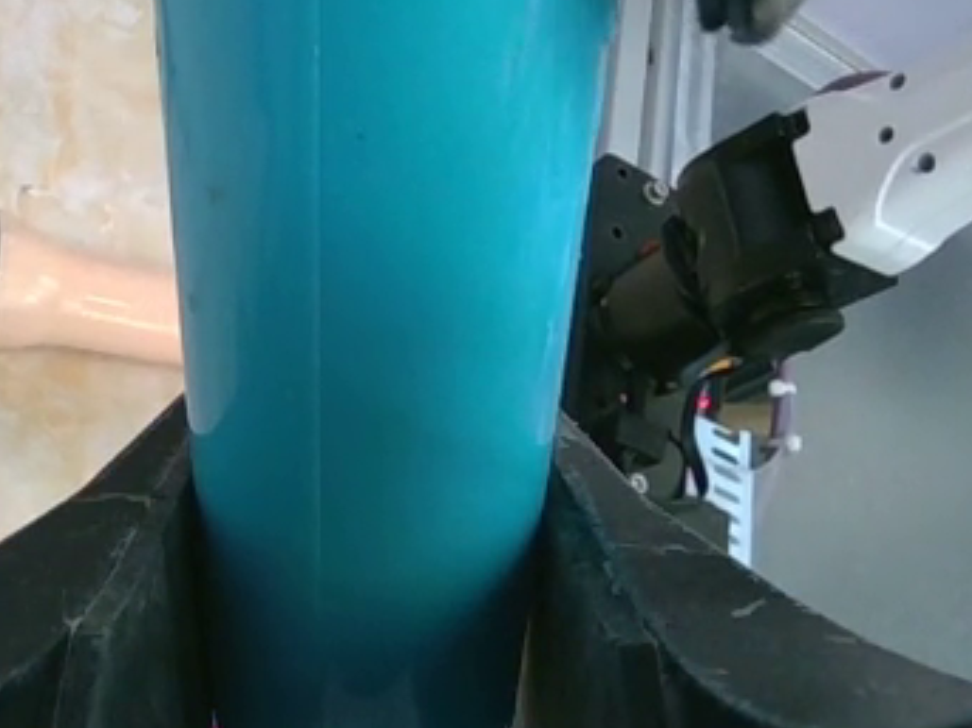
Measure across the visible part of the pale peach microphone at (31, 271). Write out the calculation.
Physical span ≈ 4.0 cm
Edge pixels: (26, 345), (34, 232)
Apparent span = √((34 - 26)² + (345 - 232)²) = 113 px
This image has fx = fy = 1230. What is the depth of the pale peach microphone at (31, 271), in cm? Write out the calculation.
Depth = focal length · physical span / apparent span = 1230 · 4.0 / 113 = 43.5 cm
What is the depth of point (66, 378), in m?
0.458
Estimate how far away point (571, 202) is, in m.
0.095
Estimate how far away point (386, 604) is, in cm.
10.5
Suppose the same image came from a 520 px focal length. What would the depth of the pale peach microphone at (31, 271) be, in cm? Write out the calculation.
Depth = focal length · physical span / apparent span = 520 · 4.0 / 113 = 18.4 cm
